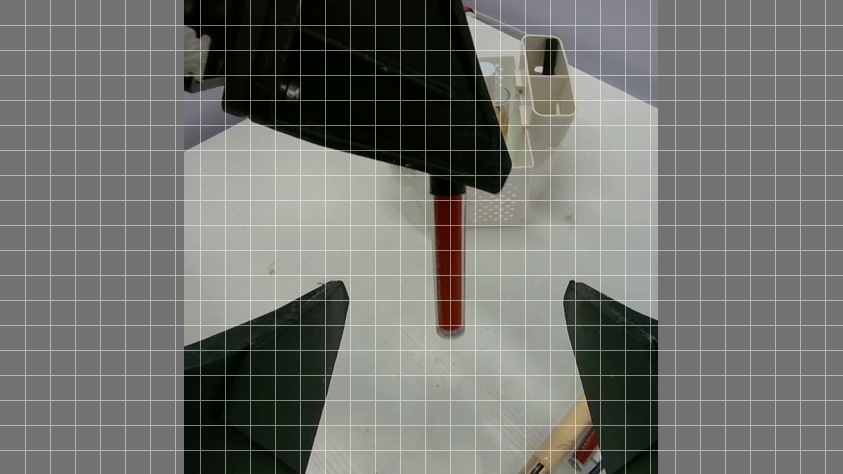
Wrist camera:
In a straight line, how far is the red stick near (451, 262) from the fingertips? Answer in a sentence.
From the fingertips, the distance to the red stick near (451, 262) comes to 0.011m.
